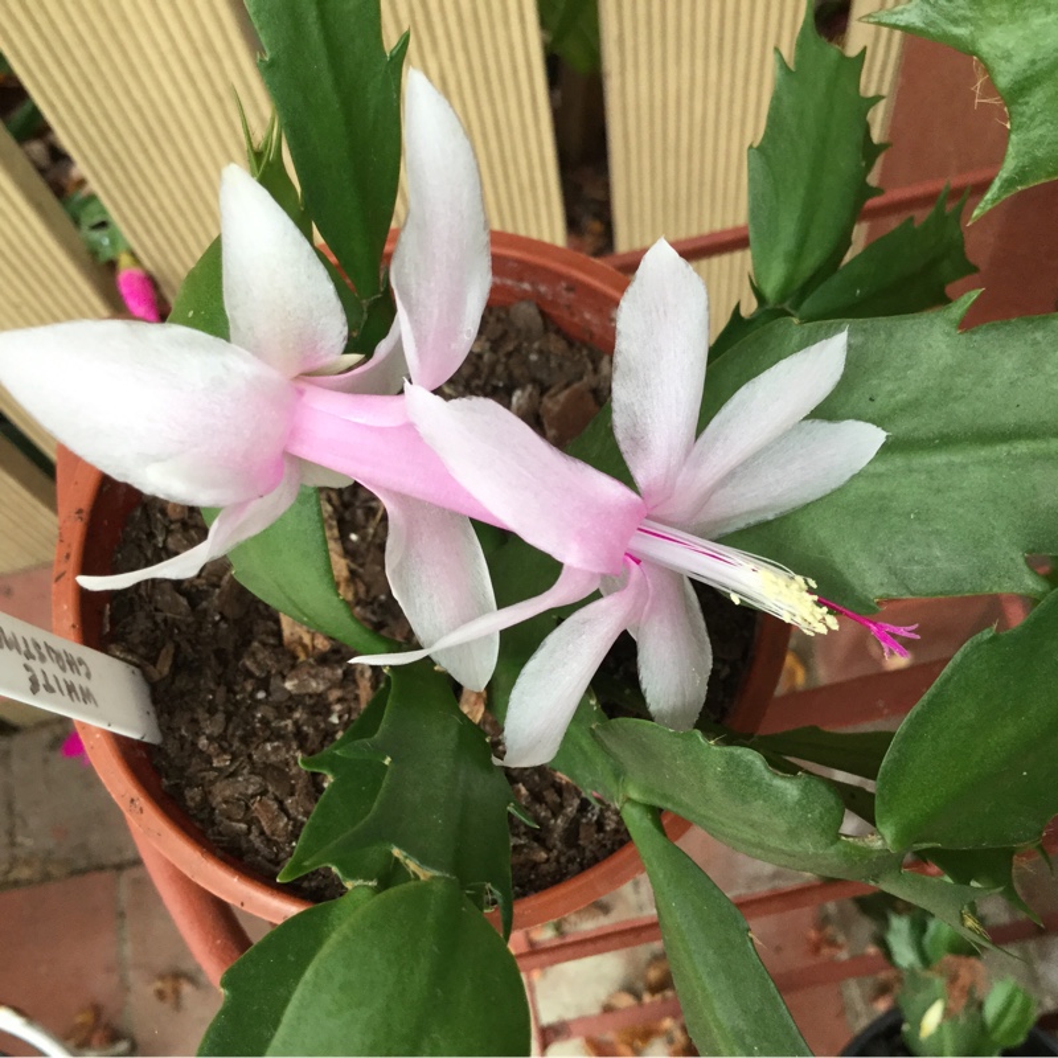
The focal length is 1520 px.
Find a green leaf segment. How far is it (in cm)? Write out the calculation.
Position in the image: (397, 803)
Edge pixels: (381, 692), (505, 930)
Size in the image = sqrt((505 - 381)^2 + (930 - 692)^2) = 268 px
Real size: about 4.1 cm
Distance from the camera = focal length * real size / size in the image = 1520 * 4.1 / 268 = 23.3 cm
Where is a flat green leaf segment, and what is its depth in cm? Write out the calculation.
Position in the image: (769, 812)
Edge pixels: (594, 730), (977, 926)
Size in the image = sqrt((977 - 594)^2 + (926 - 730)^2) = 430 px
Real size: about 5.8 cm
Distance from the camera = focal length * real size / size in the image = 1520 * 5.8 / 430 = 20.5 cm
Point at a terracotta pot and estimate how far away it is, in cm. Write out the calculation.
Position in the image: (131, 763)
Edge pixels: (142, 848), (623, 277)
Size in the image = sqrt((623 - 142)^2 + (848 - 277)^2) = 747 px
Real size: about 13.9 cm
Distance from the camera = focal length * real size / size in the image = 1520 * 13.9 / 747 = 28.3 cm
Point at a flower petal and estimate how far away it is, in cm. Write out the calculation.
Position in the image: (438, 240)
Edge pixels: (417, 70), (441, 382)
Size in the image = sqrt((441 - 417)^2 + (382 - 70)^2) = 313 px
Real size: about 4.2 cm
Distance from the camera = focal length * real size / size in the image = 1520 * 4.2 / 313 = 20.4 cm
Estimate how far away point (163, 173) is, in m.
0.359
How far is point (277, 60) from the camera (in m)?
0.218
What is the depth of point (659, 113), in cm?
37.7
